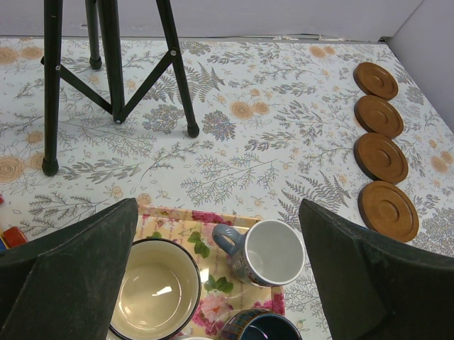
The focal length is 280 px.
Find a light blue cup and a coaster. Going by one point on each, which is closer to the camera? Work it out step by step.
Light blue cup: at (267, 255), depth ≈ 34.4 cm
Coaster: at (386, 209), depth ≈ 46.8 cm
Compare the depths: 34.4 < 46.8
Answer: light blue cup
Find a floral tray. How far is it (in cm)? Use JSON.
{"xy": [225, 295], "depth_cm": 34.0}
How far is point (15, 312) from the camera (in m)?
0.06
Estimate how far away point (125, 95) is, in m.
0.45
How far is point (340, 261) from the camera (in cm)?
10.0
